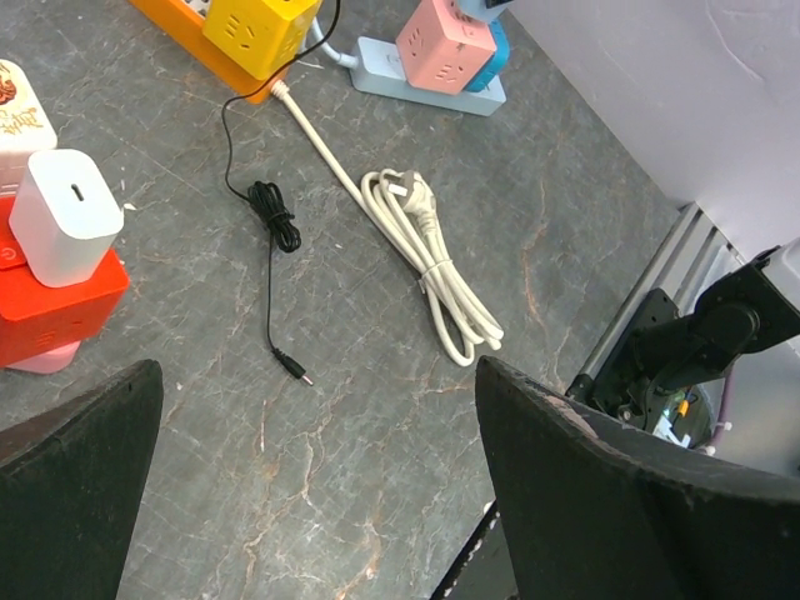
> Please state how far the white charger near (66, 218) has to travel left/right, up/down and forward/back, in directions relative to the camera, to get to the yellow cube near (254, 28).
Right 5.1 centimetres; up 16.2 centimetres; forward 17.2 centimetres
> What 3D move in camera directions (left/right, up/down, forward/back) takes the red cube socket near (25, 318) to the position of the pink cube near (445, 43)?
Right 22.8 centimetres; up 22.5 centimetres; forward 22.8 centimetres
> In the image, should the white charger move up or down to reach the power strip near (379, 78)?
Up
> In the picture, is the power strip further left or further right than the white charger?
Right
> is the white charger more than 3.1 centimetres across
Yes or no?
Yes
